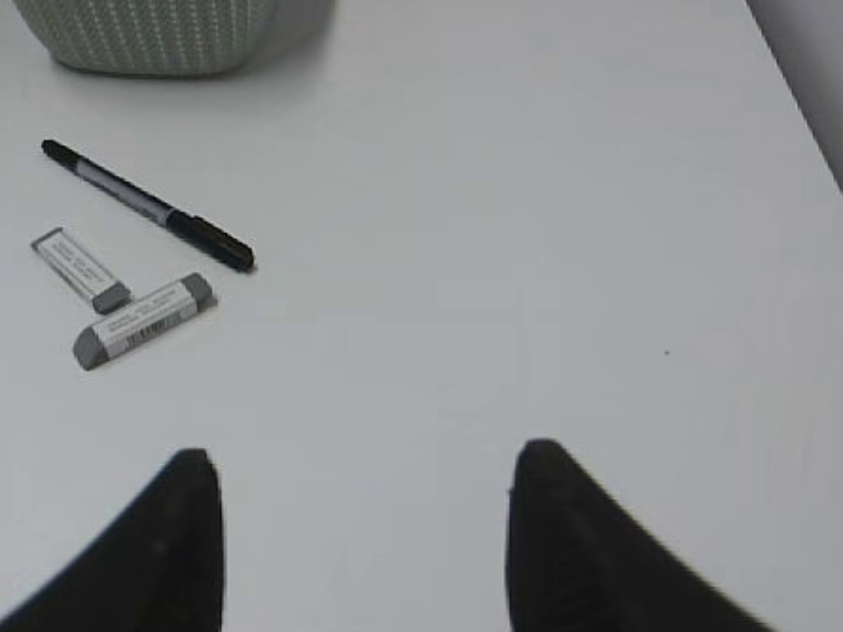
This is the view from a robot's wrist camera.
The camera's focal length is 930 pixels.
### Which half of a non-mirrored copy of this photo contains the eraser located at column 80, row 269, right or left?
left

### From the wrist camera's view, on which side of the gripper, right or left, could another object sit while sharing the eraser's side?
left

